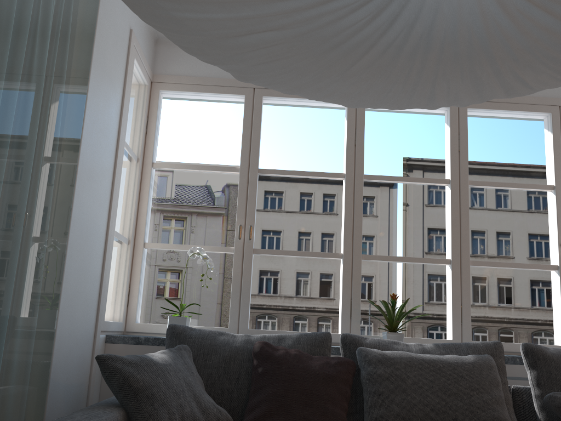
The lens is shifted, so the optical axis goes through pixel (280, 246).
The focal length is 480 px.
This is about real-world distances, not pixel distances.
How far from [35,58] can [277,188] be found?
5936 cm

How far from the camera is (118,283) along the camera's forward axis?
59.8ft

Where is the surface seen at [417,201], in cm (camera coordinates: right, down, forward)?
(1502, -500, 5323)

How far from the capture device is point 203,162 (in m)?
30.3

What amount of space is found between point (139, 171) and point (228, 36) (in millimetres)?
2212

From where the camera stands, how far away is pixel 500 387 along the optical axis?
7.14 ft

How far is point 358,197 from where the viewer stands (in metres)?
3.13

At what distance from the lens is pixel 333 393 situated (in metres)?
2.10

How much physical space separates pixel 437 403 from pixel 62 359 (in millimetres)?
1629

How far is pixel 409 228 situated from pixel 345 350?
2078 inches

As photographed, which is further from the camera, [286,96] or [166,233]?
[166,233]

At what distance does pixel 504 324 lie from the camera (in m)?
47.5

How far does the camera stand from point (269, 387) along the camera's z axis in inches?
83.1

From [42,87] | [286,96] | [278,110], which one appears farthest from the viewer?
[278,110]

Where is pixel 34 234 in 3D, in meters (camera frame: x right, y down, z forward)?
(-0.91, -0.05, 1.79)

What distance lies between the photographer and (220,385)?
2.19 metres

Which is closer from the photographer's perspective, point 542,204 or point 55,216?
point 55,216

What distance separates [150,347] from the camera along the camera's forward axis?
2.63m

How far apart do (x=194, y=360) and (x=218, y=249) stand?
0.95m

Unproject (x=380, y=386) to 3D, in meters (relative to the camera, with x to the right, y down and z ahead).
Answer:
(0.44, 0.61, 2.13)

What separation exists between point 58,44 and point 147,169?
1262mm

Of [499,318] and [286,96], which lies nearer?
[286,96]

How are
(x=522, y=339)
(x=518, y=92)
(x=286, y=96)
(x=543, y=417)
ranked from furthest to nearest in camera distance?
(x=522, y=339) → (x=286, y=96) → (x=543, y=417) → (x=518, y=92)
